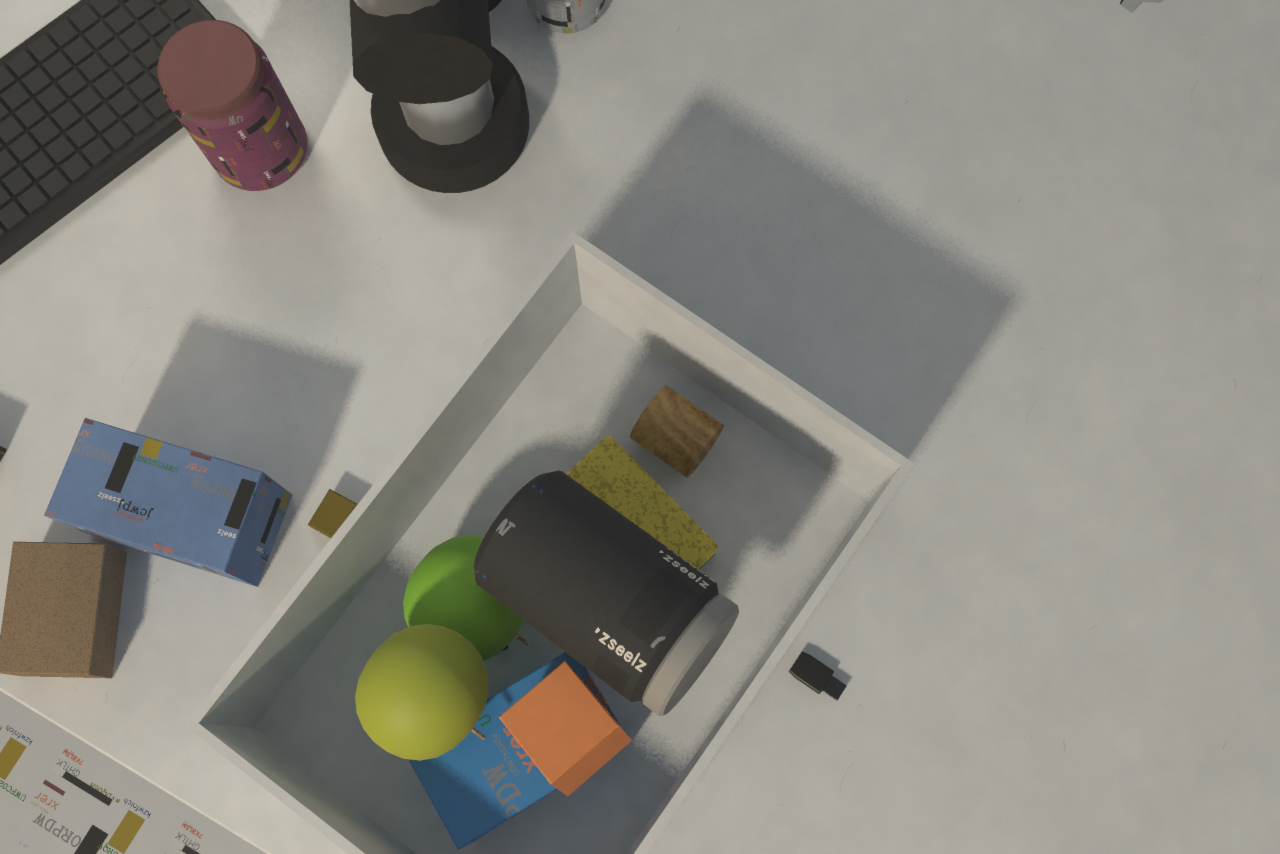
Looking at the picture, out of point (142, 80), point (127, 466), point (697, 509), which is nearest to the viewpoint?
point (127, 466)

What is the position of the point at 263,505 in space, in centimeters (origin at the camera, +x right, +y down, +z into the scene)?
(-24.8, 5.2, 88.1)

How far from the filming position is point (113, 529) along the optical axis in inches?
33.48

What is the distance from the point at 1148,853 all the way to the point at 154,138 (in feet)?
2.808

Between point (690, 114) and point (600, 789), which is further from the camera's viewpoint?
point (690, 114)

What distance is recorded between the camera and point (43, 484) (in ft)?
3.073

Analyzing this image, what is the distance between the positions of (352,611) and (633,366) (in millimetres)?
259

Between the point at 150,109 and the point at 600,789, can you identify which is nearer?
the point at 600,789

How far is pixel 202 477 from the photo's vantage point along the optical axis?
2.817 feet

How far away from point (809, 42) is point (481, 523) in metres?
0.442

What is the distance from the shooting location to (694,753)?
0.889m

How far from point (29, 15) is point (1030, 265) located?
78.0 cm

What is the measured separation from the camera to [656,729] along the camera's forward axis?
0.893m

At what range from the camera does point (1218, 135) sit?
1.001 metres

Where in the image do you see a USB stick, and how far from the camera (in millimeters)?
[816,676], 897 millimeters

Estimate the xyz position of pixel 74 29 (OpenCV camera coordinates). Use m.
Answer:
(-0.426, -0.299, 1.007)

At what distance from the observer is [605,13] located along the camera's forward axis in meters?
1.026

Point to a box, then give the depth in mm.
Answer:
(170, 502), 855 mm

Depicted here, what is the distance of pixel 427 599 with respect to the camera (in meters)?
0.833
